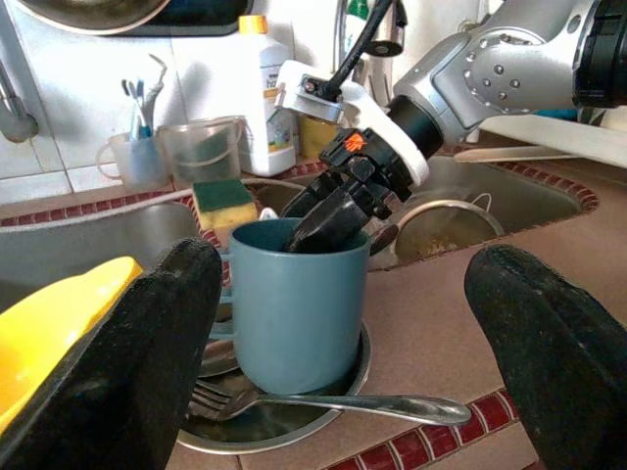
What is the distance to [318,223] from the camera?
24.0 centimetres

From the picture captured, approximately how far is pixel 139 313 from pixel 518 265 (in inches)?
3.03

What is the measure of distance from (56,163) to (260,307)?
20.70 inches

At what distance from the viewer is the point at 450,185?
0.72 m

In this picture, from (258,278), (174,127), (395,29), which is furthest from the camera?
(174,127)

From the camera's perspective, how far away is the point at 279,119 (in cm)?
59.5

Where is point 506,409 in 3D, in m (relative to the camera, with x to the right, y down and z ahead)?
(0.116, 0.108, 0.238)

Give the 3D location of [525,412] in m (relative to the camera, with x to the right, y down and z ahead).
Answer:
(0.042, 0.036, 0.077)

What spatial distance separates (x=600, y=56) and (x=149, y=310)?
0.23 metres

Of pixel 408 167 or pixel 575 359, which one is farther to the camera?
pixel 408 167

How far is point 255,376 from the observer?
233mm

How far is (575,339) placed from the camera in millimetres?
64

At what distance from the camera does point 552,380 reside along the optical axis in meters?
0.07

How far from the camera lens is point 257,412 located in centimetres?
22.9

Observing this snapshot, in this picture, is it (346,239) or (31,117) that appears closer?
(346,239)

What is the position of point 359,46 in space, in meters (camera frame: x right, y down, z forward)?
(0.024, -0.105, 0.222)

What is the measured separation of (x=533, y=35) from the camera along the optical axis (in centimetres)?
20.0

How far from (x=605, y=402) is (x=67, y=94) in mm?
664

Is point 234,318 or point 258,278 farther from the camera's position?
point 234,318

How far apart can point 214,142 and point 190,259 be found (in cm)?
49.1

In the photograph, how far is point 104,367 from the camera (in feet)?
0.19

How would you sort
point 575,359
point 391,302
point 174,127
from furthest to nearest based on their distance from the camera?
point 174,127 → point 391,302 → point 575,359

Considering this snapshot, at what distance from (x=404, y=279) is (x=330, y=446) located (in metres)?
0.17
